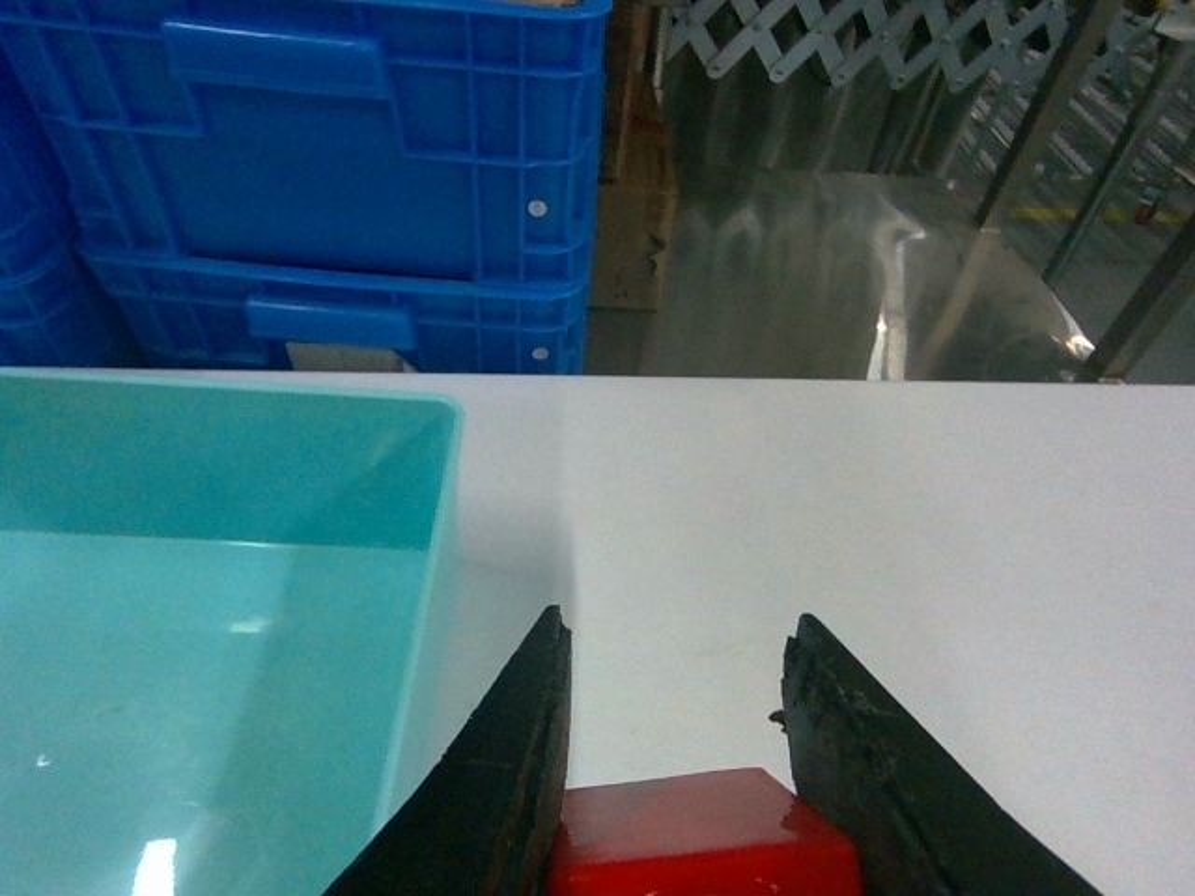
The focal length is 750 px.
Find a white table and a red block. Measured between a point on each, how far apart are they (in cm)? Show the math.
White table: pixel (895, 542), depth ≈ 42.3 cm
Red block: pixel (699, 835), depth ≈ 7.8 cm
Difference across the image ≈ 15.3 cm
Depth difference = 42.3 - 7.8 = 34.5 cm
Straight-line distance = √(difference across the image² + depth difference²) = √(15.3² + 34.5²) = 37.7 cm
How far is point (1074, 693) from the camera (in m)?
0.36
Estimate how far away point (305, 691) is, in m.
0.32
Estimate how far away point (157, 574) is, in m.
0.36
